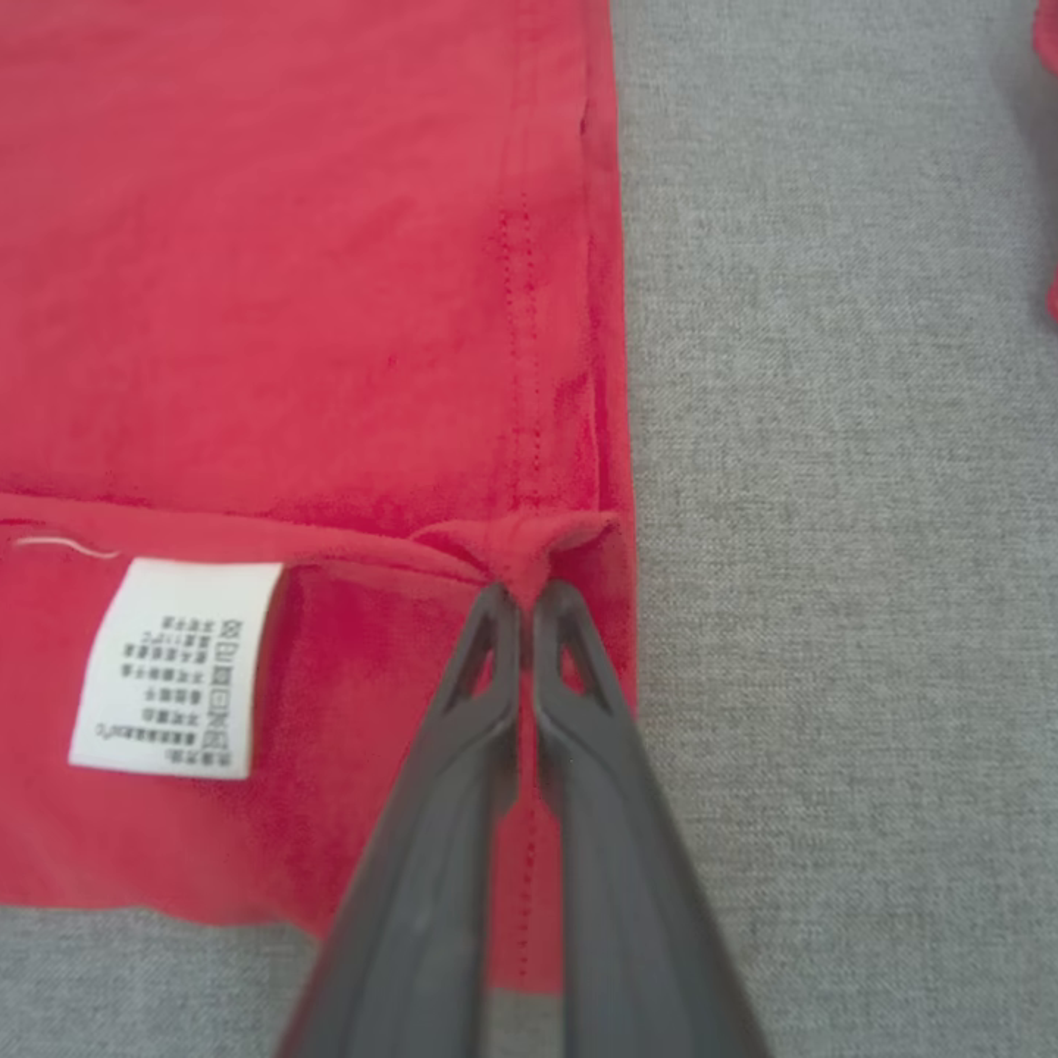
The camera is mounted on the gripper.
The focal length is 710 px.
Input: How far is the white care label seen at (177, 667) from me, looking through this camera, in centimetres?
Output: The depth is 10.3 cm.
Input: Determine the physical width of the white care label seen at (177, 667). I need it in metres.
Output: That'd be about 0.026 m.
